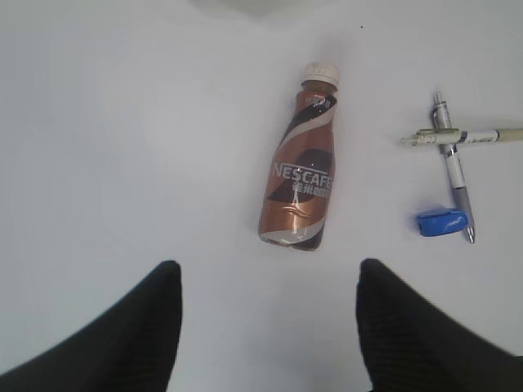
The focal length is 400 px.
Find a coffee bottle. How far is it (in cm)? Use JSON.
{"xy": [298, 189], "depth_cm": 33.5}
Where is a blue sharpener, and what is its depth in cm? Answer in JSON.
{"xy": [440, 220], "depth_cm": 35.9}
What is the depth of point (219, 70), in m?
0.392
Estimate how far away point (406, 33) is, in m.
0.397
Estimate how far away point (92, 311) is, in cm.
38.6
